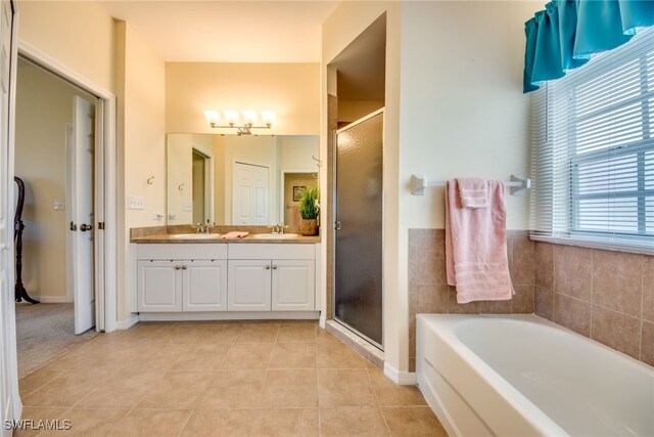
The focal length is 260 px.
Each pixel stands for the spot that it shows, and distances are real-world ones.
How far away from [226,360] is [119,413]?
63cm

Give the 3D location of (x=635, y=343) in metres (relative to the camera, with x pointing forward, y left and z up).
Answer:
(1.20, -1.41, -0.57)

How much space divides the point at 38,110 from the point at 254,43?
2667mm

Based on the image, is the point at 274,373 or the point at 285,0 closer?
the point at 274,373

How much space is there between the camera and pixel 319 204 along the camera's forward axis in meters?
2.73

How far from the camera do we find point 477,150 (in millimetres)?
1683

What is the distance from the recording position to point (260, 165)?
3.02 metres

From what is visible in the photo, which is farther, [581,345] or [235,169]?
[235,169]

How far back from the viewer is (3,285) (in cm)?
121

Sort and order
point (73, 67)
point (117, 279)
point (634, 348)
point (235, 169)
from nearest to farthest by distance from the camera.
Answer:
1. point (634, 348)
2. point (73, 67)
3. point (117, 279)
4. point (235, 169)

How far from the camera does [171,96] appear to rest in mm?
2961

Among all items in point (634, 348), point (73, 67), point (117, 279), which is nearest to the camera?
point (634, 348)

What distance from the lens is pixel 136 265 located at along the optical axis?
2469 mm

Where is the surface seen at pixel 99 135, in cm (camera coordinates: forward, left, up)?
(229, 199, 72)

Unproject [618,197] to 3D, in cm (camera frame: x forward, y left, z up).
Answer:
(130, -145, 11)

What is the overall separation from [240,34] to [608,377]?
3.51m

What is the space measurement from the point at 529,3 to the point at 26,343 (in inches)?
175

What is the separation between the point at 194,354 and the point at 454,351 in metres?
1.82

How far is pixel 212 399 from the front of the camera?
4.92 feet

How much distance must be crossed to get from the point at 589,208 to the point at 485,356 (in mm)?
1017

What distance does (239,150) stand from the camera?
303 cm

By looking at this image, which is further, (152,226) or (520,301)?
(152,226)

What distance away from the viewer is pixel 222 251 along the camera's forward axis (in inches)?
99.7
